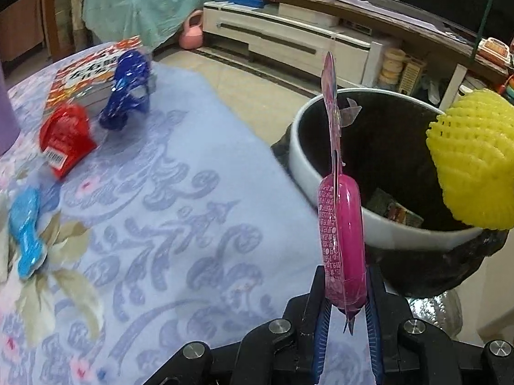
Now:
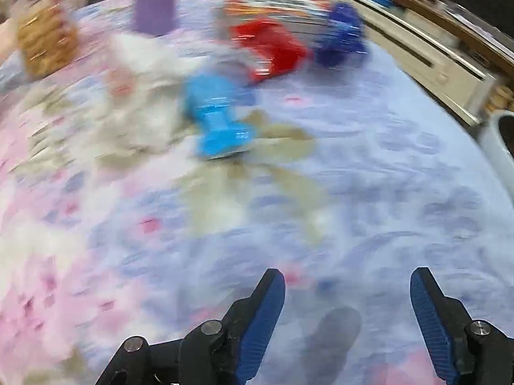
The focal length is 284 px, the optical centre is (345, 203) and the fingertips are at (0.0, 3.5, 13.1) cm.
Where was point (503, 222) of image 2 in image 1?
[289, 256]
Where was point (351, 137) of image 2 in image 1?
[121, 212]
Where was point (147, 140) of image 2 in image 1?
out of view
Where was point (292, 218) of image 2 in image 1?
[79, 316]
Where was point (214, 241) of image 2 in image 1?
[40, 349]
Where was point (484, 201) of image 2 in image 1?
[262, 237]
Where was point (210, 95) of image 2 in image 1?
[23, 214]
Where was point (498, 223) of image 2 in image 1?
[283, 259]
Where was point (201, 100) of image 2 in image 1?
[17, 223]
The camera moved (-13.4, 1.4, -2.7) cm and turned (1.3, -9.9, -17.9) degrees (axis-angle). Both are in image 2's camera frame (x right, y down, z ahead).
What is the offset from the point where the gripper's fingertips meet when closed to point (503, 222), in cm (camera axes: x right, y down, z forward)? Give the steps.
Same point in image 1: (289, 256)
Lens distortion: too large to triangulate
Depth by eye ~ 20.3 cm
Right of the camera ~ 12.8 cm
Down from the camera ~ 1.5 cm
From the fingertips = (right, down, depth) - fingertips = (12.8, 1.5, 20.3) - (0.0, 3.5, 13.1) = (12.8, -2.0, 7.2) cm
Between the fingers? no
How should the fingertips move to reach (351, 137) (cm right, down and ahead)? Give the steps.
Same point in image 1: (121, 212)
Lens distortion: too large to triangulate
Depth by eye ~ 21.3 cm
Right of the camera ~ 0.5 cm
Down from the camera ~ -5.1 cm
From the fingertips = (right, down, depth) - fingertips = (0.5, -5.1, 21.3) - (0.0, 3.5, 13.1) = (0.5, -8.6, 8.2) cm
Between the fingers? no
